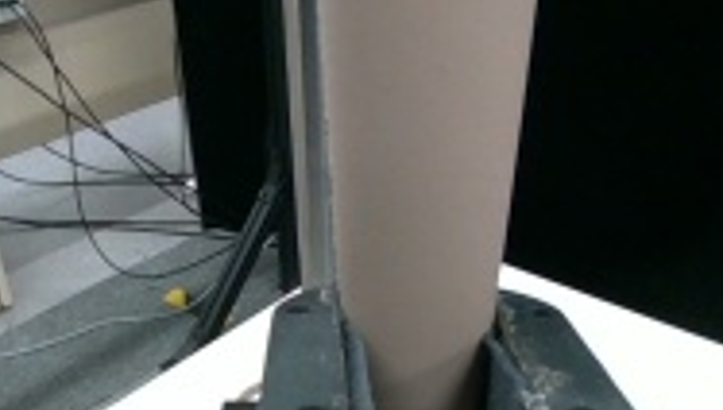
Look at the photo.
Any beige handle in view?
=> Yes.
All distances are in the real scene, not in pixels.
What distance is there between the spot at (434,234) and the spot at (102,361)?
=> 166.5 cm.
